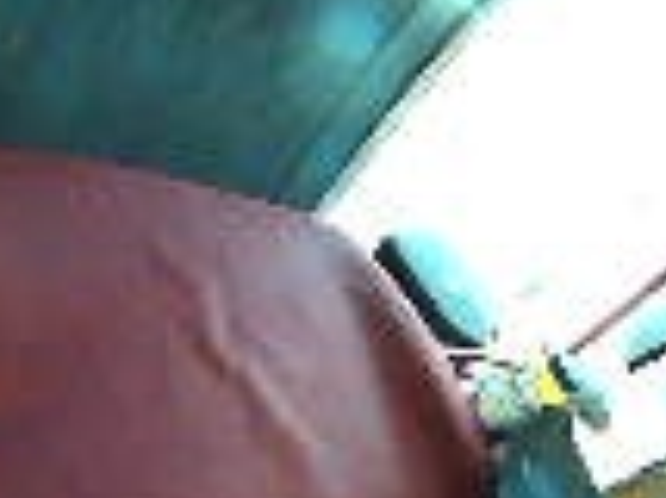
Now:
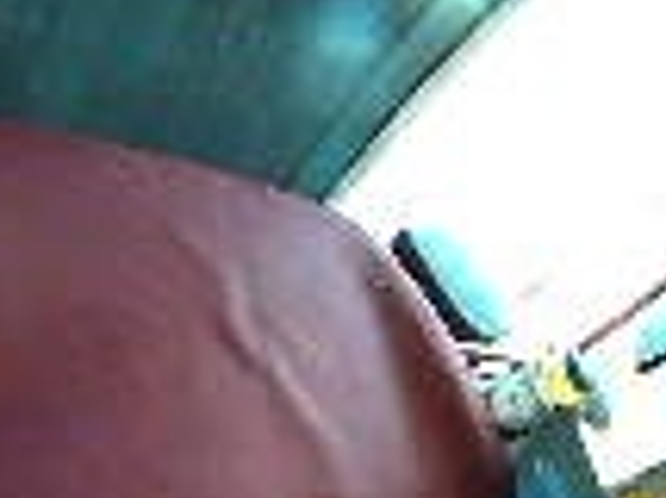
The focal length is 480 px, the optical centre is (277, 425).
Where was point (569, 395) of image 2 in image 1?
[558, 395]
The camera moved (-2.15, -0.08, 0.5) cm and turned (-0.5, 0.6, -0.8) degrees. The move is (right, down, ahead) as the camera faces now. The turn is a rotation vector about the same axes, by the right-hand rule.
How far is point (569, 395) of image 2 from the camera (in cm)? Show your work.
Same point in image 1: (558, 395)
Lens distortion: too large to triangulate
Estimated depth ≈ 57.1 cm
